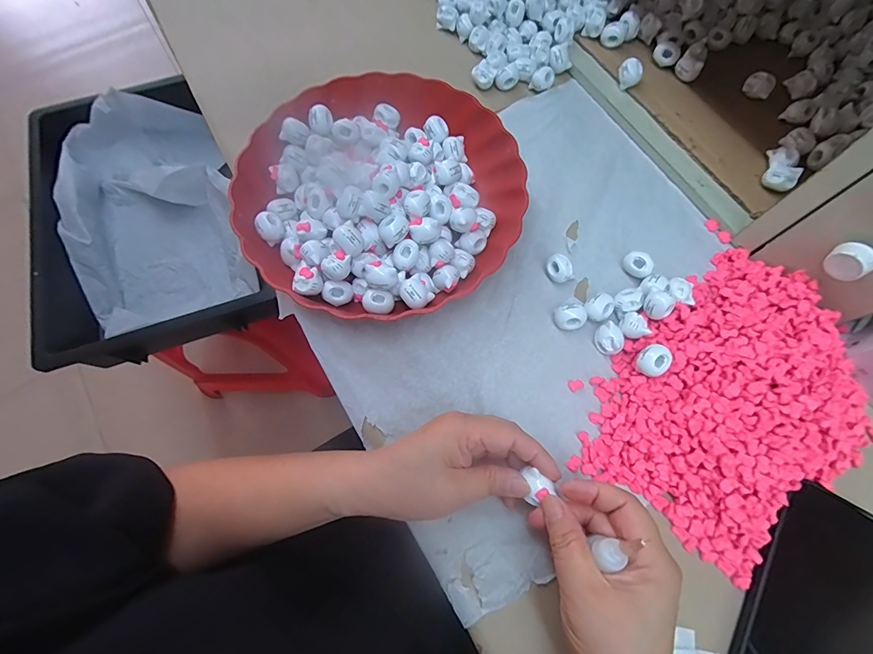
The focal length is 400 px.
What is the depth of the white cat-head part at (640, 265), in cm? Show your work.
Opposite edges: (622, 265), (654, 265)
True size ≈ 2.9 cm
Apparent size = 654 − 622 = 32 px
Distance = focal length × true size / apparent size = 400 × 2.9 / 32 = 36.2 cm
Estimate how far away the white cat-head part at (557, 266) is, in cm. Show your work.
Opposite edges: (559, 253), (559, 283)
True size ≈ 2.7 cm
Apparent size = 283 − 253 = 30 px
Distance = focal length × true size / apparent size = 400 × 2.7 / 30 = 36.0 cm
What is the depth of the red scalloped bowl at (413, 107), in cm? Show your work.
Opposite edges: (228, 193), (528, 193)
True size ≈ 26.4 cm
Apparent size = 528 − 228 = 300 px
Distance = focal length × true size / apparent size = 400 × 26.4 / 300 = 35.2 cm
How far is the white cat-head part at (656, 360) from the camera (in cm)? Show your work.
Opposite edges: (635, 361), (672, 361)
True size ≈ 2.9 cm
Apparent size = 672 − 635 = 37 px
Distance = focal length × true size / apparent size = 400 × 2.9 / 37 = 31.4 cm
